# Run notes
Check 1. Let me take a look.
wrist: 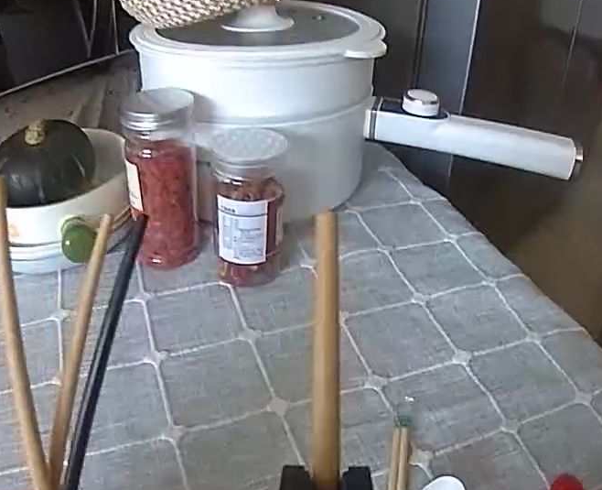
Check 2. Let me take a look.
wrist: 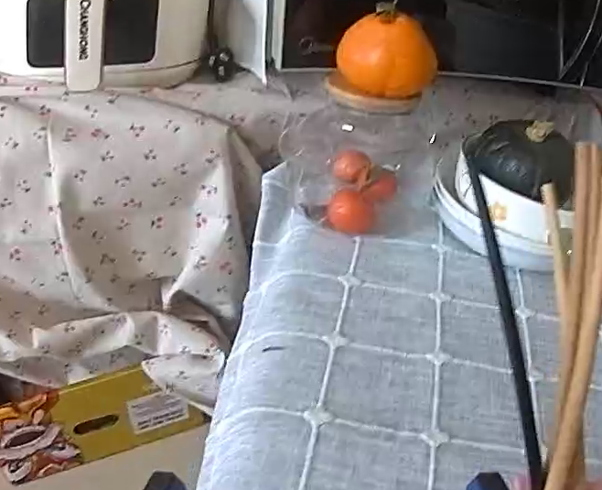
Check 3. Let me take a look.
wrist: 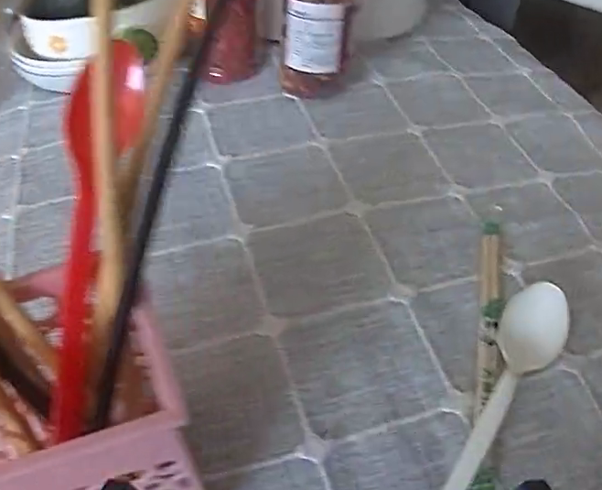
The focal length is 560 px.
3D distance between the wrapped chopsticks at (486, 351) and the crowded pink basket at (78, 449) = 0.204 meters
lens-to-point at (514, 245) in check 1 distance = 1.066 meters
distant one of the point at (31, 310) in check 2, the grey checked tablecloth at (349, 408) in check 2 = the point at (31, 310) in check 2
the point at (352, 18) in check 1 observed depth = 0.535 meters
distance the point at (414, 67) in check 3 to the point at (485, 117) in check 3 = 0.086 meters
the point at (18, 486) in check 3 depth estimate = 0.140 meters
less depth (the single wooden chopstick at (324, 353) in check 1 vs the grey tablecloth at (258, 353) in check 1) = the single wooden chopstick
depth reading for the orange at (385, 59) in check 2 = 0.421 meters
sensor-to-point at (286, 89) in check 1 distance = 0.445 meters
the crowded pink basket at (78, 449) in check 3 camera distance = 0.141 meters
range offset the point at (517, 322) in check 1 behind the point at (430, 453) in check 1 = 0.104 meters
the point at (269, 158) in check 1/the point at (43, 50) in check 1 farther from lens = the point at (43, 50) in check 1
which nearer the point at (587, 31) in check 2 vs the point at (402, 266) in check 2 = the point at (402, 266) in check 2
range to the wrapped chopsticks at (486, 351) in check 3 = 0.271 meters
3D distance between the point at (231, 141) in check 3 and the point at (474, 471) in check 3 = 0.272 meters
